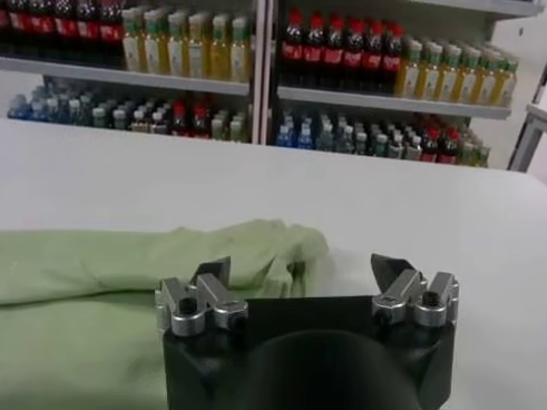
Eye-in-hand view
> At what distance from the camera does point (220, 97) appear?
1.58 m
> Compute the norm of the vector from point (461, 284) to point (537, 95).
1.26 m
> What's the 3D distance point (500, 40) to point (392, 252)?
1.58 m
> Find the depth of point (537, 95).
1.20 m
